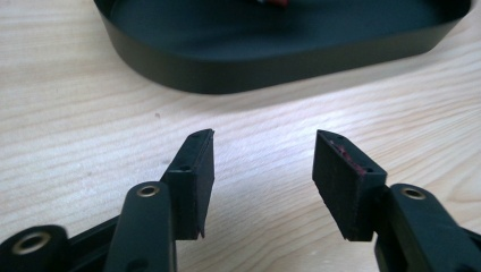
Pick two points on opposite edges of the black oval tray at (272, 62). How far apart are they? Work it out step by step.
Actual size: about 23.8 cm
Opposite edges: (114, 47), (433, 47)
Size in the image = 433 - 114 = 319 px
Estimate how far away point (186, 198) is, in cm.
7.4
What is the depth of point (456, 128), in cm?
16.4
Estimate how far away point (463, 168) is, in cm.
14.9
